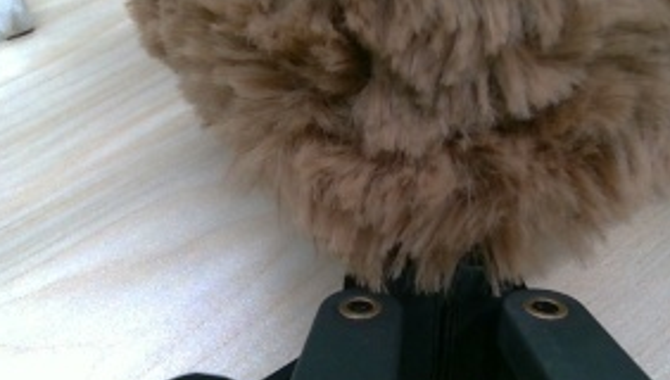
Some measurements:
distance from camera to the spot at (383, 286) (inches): 3.1
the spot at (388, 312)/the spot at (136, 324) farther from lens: spot at (136, 324)
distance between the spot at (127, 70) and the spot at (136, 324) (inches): 3.7
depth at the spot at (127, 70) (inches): 7.1
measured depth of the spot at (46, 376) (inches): 4.6
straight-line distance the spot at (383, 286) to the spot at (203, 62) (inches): 1.6
